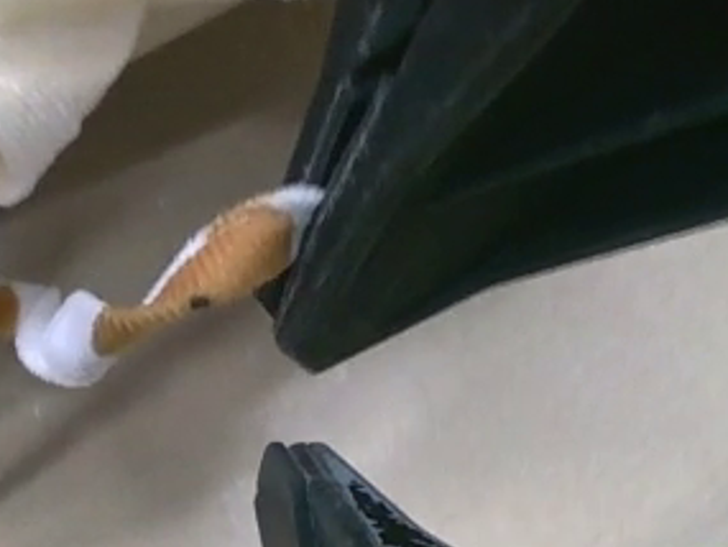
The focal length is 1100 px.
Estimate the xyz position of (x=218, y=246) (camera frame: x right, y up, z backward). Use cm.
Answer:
(-1.9, 0.3, -14.1)

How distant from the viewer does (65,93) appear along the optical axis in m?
0.178

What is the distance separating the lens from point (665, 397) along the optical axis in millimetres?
301

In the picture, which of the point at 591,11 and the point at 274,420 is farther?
the point at 274,420

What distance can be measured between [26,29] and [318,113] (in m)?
0.062

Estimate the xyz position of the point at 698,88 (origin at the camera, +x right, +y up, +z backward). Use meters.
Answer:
(0.037, 0.021, -0.132)

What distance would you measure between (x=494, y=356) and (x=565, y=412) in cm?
2.3

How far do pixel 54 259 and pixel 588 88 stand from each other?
19.3cm

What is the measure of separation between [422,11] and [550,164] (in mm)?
24

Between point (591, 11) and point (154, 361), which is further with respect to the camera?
point (154, 361)

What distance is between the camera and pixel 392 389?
28.7 cm

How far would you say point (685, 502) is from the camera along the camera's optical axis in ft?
0.930

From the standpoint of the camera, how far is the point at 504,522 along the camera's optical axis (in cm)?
27.0

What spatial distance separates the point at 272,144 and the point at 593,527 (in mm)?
142

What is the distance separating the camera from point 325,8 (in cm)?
37.8

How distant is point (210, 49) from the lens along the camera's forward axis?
0.356m

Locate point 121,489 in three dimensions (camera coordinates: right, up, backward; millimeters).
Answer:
(-58, -51, -255)

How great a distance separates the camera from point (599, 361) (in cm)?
30.5

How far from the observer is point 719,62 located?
0.131 m

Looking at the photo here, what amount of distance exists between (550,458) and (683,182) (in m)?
0.151
